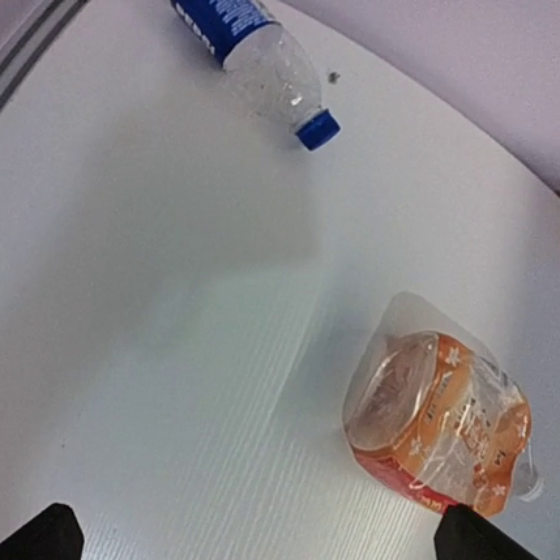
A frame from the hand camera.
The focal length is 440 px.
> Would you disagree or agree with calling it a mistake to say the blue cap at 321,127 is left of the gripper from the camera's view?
Agree.
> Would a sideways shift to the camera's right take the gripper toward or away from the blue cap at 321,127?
Toward.
